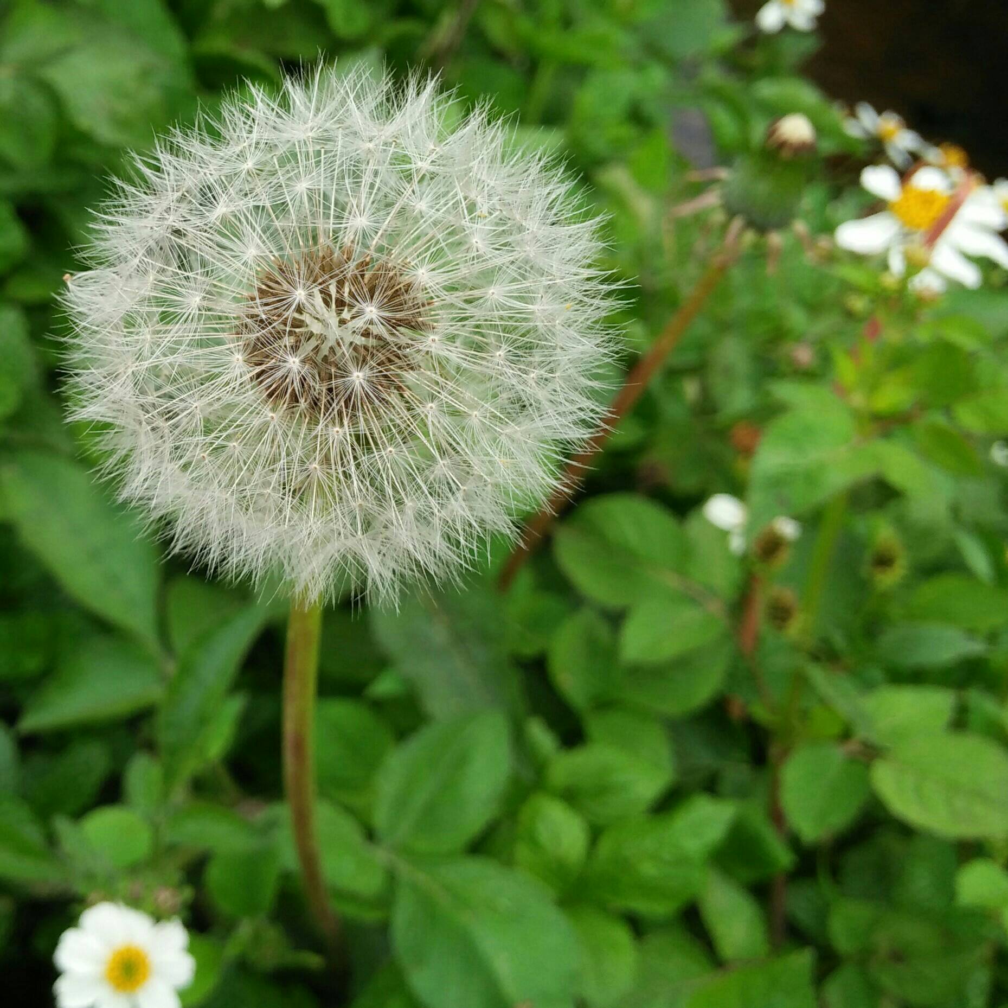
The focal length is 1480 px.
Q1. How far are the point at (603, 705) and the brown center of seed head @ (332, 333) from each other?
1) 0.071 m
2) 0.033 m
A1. 1

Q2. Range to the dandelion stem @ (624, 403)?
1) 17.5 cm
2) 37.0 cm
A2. 1

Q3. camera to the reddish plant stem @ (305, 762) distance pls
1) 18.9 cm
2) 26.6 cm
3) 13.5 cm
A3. 3

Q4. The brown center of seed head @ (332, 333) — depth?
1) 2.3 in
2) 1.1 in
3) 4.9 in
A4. 3

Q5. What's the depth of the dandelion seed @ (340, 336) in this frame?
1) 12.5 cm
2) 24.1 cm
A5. 1

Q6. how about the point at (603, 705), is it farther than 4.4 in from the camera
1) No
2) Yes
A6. 2

